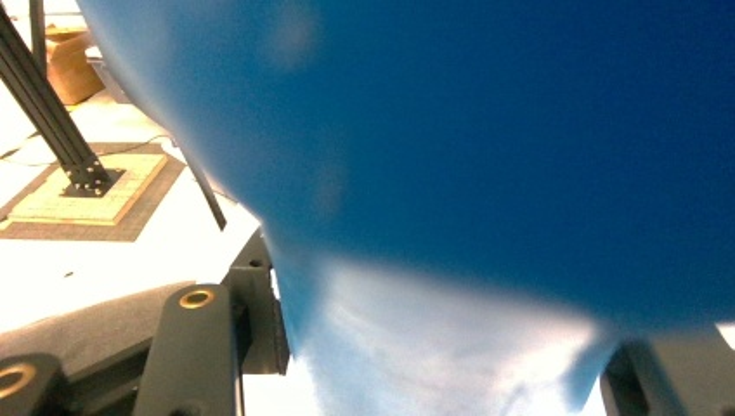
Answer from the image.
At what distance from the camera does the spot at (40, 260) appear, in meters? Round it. 1.29 m
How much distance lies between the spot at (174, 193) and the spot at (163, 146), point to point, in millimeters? 379 mm
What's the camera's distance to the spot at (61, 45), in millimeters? 2065 mm
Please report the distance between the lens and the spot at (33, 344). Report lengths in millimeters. 355 mm
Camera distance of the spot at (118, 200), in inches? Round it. 59 in
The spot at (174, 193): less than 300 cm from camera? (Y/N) Y
